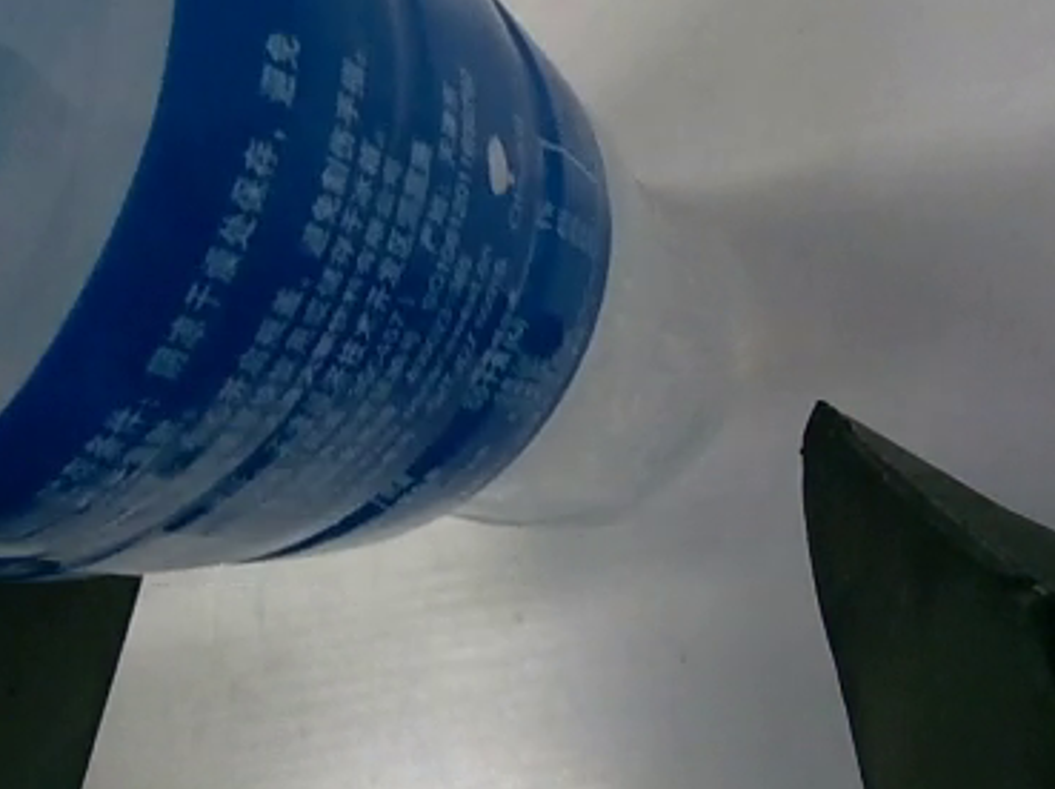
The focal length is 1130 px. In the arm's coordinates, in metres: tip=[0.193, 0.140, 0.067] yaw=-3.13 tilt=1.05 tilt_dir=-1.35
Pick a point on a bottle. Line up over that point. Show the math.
Bottle: at (78, 195)
Where the gripper would land: (477, 442)
Error right in the picture ~ 0.013 m (measured in the arm's xy plane; from this camera angle, the point appears left of the landing spot)
Error up in the picture ~ 0.012 m
Picture right, in the arm's axes = (cos(yaw), sin(yaw)) = (cos(-3.13), sin(-3.13)) = (-1.000, -0.012)
Picture up, in the arm's axes = (-sin(yaw), cos(yaw)) = (0.012, -1.000)
Move = error right * picture right + error up * picture up = 0.013 * (-1.000, -0.012) + 0.012 * (0.012, -1.000) = (-0.013, -0.012) m
Goal = tip + move = (0.193, 0.140) + (-0.013, -0.012) = (0.180, 0.128) m
Length of the move = sqrt((-0.013)**2 + (-0.012)**2) = 0.018 m
Already lined up (within 0.02 m)? 0.018 < 0.02, so yes
